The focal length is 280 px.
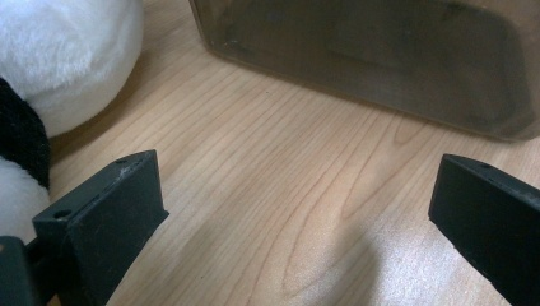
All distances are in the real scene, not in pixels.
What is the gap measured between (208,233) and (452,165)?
0.090 meters

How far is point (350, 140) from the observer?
5.47 inches

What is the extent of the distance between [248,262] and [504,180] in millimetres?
86

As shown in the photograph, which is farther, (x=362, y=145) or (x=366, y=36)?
(x=362, y=145)

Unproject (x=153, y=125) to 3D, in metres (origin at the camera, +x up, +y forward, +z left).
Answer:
(0.014, 0.139, 0.059)

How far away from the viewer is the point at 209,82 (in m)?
0.155

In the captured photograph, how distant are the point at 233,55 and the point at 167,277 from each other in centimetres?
11.4

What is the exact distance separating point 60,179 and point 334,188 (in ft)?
0.405

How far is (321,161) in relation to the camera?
0.435 ft

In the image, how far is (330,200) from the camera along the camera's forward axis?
0.123 m

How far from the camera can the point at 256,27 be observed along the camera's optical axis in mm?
132

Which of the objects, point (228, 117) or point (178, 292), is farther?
point (228, 117)

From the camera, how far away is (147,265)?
4.21 inches

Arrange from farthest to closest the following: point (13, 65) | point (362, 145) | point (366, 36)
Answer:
point (362, 145) > point (366, 36) > point (13, 65)

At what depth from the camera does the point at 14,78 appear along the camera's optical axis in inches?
3.73

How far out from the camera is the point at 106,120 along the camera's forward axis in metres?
0.139

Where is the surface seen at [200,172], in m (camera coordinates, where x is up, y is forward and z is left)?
(-0.009, 0.127, 0.032)
